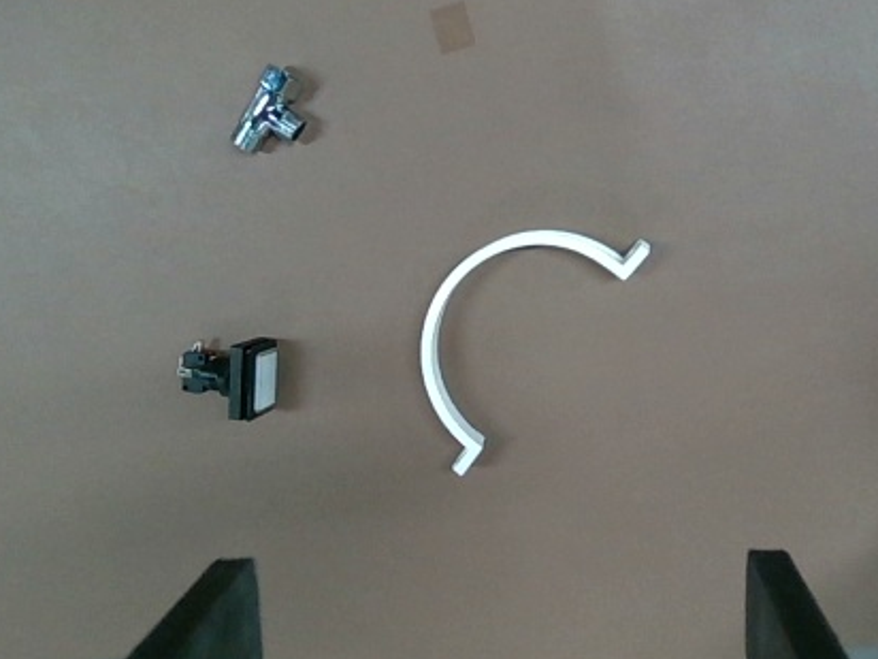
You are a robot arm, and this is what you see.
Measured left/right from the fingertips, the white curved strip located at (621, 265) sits 5 centimetres right.
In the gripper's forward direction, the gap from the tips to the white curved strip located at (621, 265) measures 37 centimetres.
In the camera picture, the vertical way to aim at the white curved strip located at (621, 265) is up.
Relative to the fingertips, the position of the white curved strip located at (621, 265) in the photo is higher.
